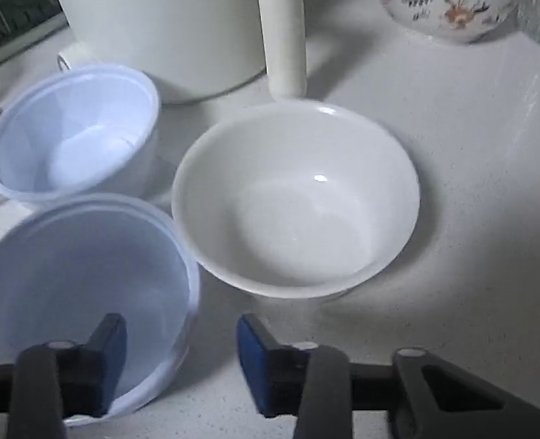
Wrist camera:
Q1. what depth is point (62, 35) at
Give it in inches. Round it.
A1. roughly 17 inches

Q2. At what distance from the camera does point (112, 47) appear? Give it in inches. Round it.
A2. roughly 12 inches

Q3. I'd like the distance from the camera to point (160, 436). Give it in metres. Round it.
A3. roughly 0.21 metres

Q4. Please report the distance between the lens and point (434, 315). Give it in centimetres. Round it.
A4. roughly 23 centimetres

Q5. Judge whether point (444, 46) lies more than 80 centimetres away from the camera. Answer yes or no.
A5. no

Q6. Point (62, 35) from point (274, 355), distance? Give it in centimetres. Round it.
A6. roughly 43 centimetres

